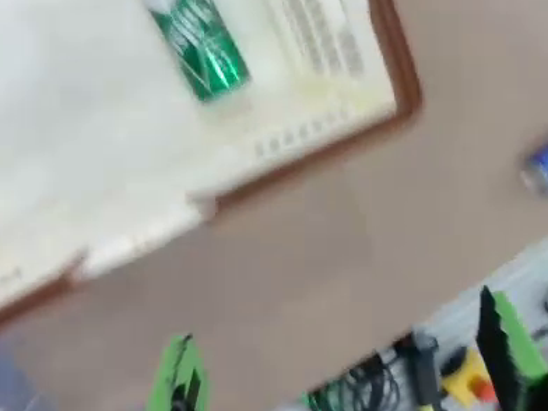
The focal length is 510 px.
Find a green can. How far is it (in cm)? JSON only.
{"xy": [193, 25], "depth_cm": 39.4}
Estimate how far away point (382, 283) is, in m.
0.587
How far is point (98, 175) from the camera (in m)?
0.440
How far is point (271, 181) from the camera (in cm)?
29.1
